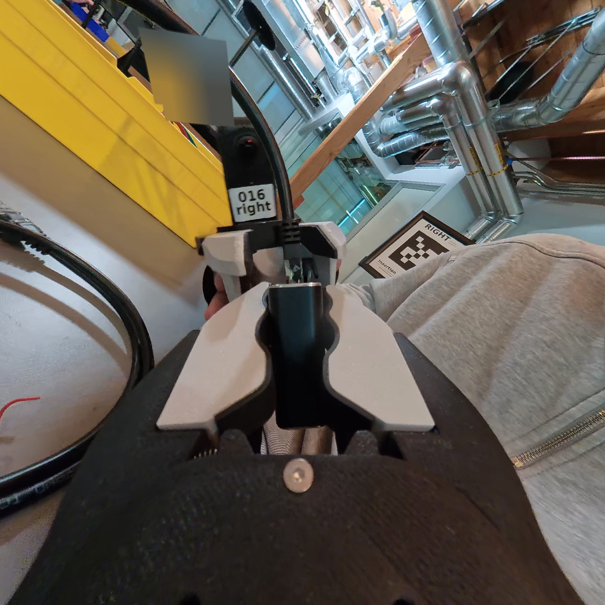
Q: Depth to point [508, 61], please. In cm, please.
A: The range from the camera to point [508, 61] is 251.5 cm.
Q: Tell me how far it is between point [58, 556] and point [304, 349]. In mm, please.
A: Going straight from point [58, 556] to point [304, 349] covers 73 mm.
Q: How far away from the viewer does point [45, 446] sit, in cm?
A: Measured from the camera, point [45, 446] is 9.5 cm away.
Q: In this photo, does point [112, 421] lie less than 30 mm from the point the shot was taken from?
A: No
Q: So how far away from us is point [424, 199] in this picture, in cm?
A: Looking through the camera, point [424, 199] is about 329.9 cm away.
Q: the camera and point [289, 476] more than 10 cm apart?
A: No
